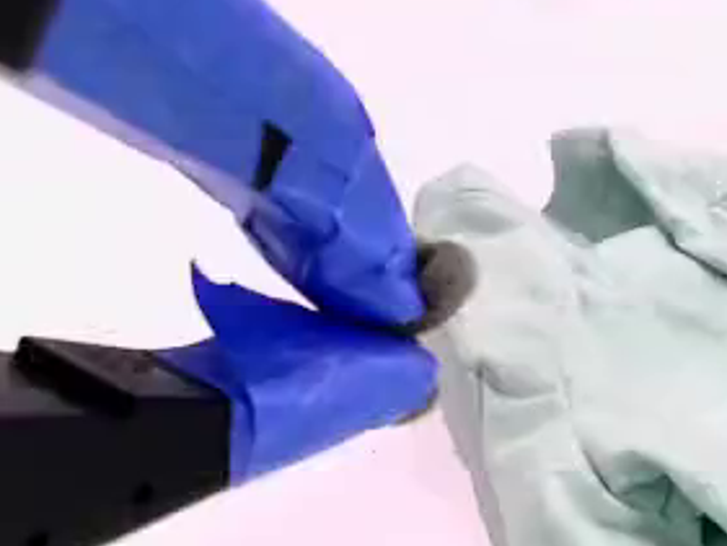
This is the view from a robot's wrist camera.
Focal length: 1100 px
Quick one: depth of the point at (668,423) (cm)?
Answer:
17.1 cm
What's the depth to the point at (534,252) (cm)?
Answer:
22.4 cm
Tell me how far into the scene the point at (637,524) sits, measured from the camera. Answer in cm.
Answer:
14.9 cm
